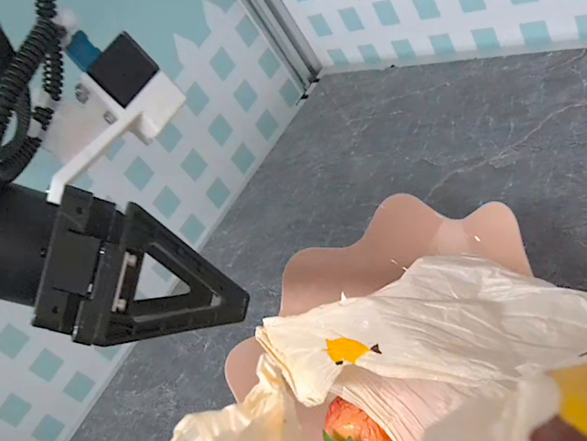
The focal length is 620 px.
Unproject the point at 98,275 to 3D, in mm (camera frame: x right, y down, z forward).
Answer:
(-91, 26, 295)

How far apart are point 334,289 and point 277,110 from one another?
17.97 inches

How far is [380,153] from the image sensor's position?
661 mm

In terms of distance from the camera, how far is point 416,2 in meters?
0.723

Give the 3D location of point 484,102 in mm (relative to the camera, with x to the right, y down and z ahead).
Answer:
(186, -102, 607)

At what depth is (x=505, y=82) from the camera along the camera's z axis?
609 mm

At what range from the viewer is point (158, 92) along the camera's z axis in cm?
35.3

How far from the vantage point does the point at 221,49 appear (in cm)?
85.3

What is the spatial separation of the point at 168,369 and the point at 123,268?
37.4 centimetres

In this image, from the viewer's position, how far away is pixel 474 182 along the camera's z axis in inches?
21.50

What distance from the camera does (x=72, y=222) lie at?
0.985ft

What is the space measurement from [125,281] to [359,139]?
17.30 inches

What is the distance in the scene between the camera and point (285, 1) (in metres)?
0.869

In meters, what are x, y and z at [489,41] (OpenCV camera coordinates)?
(0.215, -0.176, 0.695)

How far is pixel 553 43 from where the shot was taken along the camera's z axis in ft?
2.097
